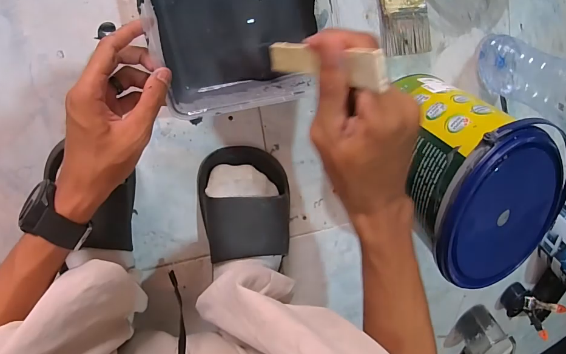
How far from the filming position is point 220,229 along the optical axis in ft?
1.395

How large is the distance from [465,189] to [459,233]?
1.79 inches

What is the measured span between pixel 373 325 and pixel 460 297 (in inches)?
19.45

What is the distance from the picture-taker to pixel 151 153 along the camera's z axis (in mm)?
402

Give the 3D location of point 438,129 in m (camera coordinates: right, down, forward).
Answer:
(0.155, -0.050, 0.347)

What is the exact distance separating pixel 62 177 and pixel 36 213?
0.123 ft

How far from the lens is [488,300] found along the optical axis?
748mm

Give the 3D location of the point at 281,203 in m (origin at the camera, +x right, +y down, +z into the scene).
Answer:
(-0.002, 0.031, 0.435)

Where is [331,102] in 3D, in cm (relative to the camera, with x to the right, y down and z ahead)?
(3.2, -4.8, 23.6)

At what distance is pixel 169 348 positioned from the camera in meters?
0.360

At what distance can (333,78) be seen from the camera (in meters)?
0.228

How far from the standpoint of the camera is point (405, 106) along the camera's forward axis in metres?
0.222

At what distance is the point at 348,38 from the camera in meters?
0.219

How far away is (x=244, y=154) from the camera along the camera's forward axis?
16.75 inches

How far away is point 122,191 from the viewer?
36.3 cm

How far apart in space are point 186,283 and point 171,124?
23.3 centimetres

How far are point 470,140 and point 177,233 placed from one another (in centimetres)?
35.6

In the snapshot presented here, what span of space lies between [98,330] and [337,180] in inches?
8.20
